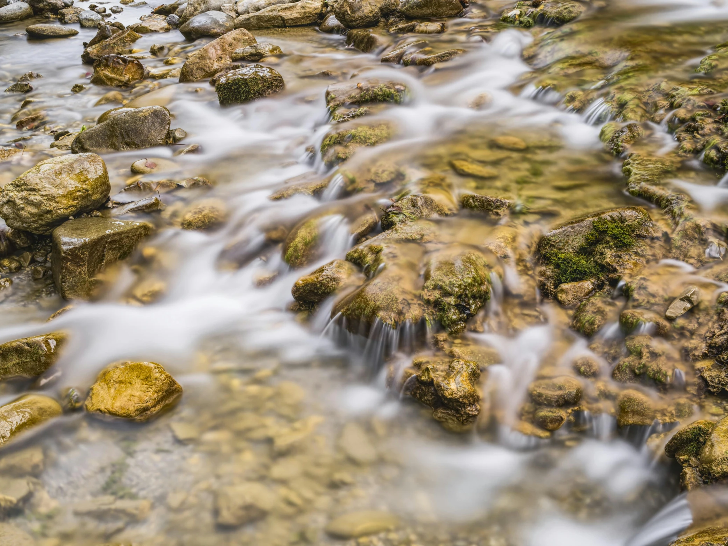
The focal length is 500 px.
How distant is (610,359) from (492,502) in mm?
1572

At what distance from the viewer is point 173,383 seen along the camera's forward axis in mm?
4314

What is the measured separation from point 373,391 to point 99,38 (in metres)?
13.8

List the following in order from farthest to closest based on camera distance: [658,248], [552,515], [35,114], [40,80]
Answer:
[40,80], [35,114], [658,248], [552,515]

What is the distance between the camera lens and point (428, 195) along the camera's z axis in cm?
594

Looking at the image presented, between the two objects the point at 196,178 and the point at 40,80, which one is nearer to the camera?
the point at 196,178

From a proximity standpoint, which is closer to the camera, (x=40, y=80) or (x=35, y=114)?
(x=35, y=114)

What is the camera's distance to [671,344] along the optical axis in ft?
13.2

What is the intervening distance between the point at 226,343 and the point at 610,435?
3496 mm

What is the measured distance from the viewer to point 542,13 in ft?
35.2

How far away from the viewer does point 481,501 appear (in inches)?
141

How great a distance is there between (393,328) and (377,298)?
1.04 ft

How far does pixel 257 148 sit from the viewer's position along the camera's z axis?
27.8 ft

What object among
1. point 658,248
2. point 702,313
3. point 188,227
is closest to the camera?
point 702,313

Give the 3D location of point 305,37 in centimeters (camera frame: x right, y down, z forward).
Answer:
(-151, -611, 1311)

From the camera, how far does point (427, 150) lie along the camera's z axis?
23.6 feet

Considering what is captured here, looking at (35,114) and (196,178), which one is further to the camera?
(35,114)

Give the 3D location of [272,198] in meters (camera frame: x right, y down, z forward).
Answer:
(-1.23, -1.01, 6.78)

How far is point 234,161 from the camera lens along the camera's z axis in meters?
8.10

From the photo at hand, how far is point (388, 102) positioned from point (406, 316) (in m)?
5.25

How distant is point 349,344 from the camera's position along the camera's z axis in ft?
15.6

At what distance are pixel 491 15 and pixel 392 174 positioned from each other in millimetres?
7434

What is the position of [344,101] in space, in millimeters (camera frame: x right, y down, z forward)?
(-335, -2933, 8650)
